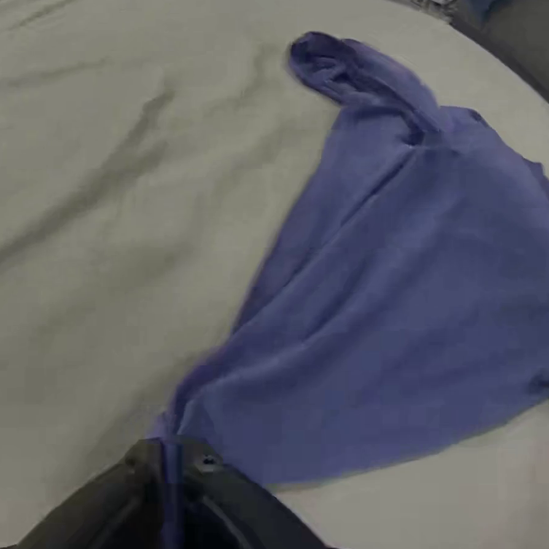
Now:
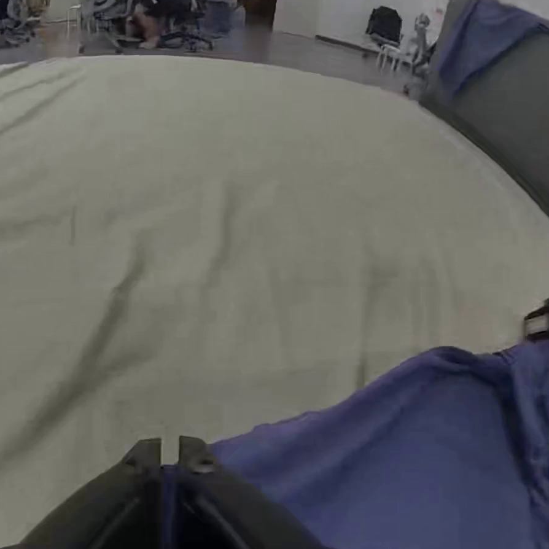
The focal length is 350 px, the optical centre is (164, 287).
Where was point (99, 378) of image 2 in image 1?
[127, 172]
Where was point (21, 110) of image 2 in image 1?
[44, 7]
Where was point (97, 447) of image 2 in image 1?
[123, 232]
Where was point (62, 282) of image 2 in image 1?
[89, 106]
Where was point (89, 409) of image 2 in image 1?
[116, 198]
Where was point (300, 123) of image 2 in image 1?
[328, 15]
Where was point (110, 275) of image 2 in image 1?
[139, 99]
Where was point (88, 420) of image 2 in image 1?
[114, 208]
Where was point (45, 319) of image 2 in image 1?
[71, 133]
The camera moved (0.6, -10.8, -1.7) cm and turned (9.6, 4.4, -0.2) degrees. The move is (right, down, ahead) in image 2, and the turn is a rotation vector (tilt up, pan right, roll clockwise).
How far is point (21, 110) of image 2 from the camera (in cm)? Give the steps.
In image 1: (44, 7)
Lens distortion: too large to triangulate
Depth ≈ 59.9 cm
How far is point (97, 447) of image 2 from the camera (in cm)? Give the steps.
In image 1: (123, 232)
Lens distortion: too large to triangulate
Depth ≈ 22.0 cm
